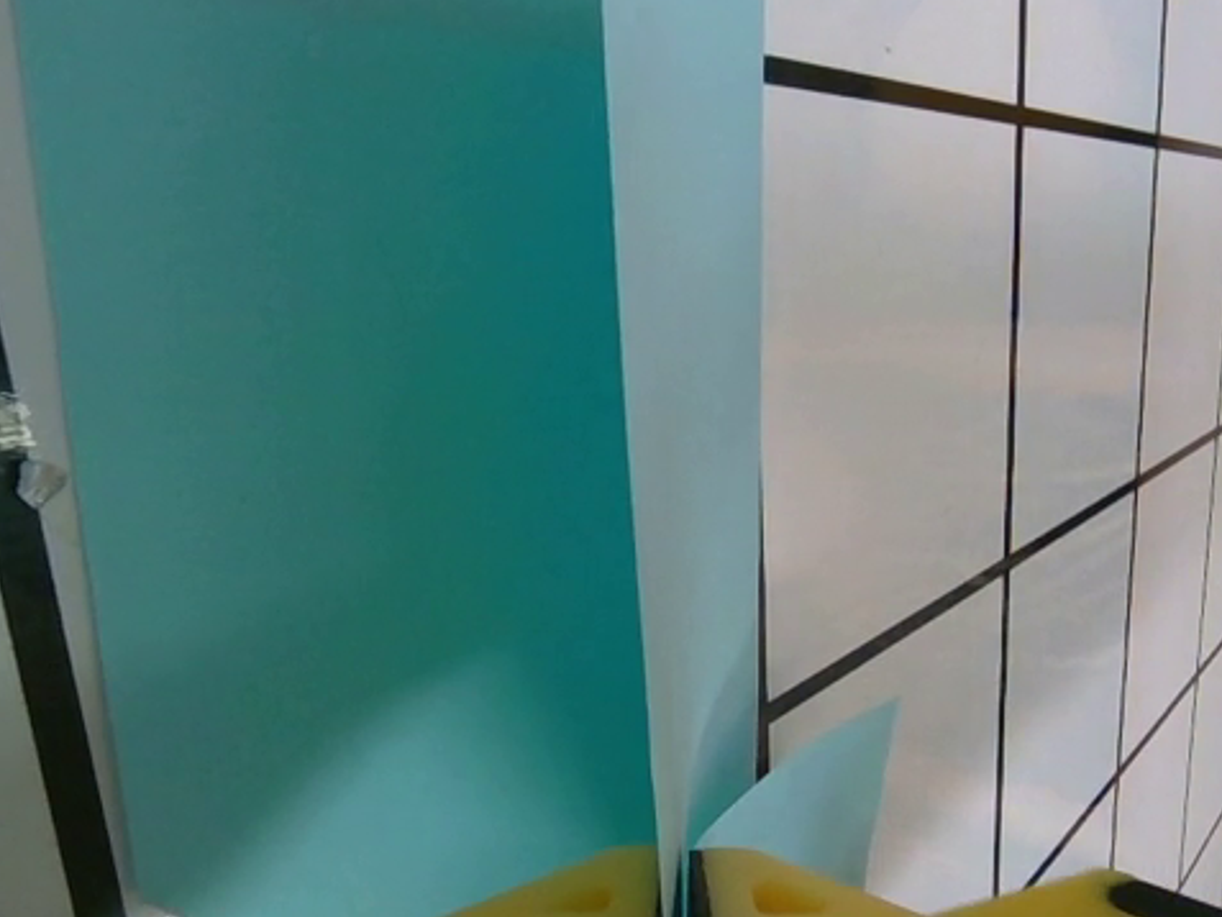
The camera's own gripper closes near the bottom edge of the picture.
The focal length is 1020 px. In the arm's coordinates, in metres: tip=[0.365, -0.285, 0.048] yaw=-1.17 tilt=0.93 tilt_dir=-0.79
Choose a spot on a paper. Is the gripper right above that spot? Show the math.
Paper: pixel (370, 413)
Going straight down, the gripper lands at: (438, 790)
Gap right in the picture ~ -0.008 m
Gap up in the picture ~ 0.043 m
Picture right, in the arm's axes = (cos(yaw), sin(yaw)) = (cos(-1.17), sin(-1.17)) = (0.390, -0.921)
Picture up, in the arm's axes = (-sin(yaw), cos(yaw)) = (0.921, 0.390)
Move = gap right * picture right + gap up * picture up = -0.008 * (0.390, -0.921) + 0.043 * (0.921, 0.390) = (0.036, 0.024) m
New position = tip + move = (0.365, -0.285) + (0.036, 0.024) = (0.401, -0.261) m
Length of the move = sqrt(0.036**2 + 0.024**2) = 0.043 m
Lined up (within 0.02 m)? 0.043 >= 0.02, so no
